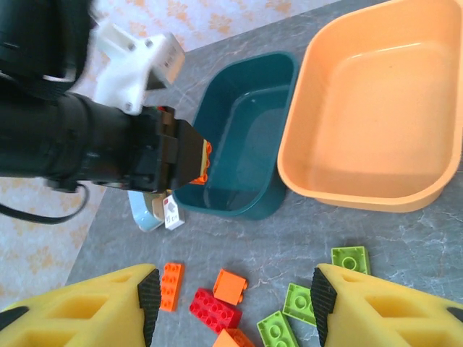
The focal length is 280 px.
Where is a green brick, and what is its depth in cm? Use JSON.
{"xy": [352, 258], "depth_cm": 27.4}
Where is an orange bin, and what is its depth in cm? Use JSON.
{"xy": [372, 141], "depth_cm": 32.9}
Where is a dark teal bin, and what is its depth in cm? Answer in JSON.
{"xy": [241, 115], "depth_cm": 47.8}
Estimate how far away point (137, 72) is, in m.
0.210
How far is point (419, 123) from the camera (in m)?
0.308
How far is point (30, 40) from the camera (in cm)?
12.9
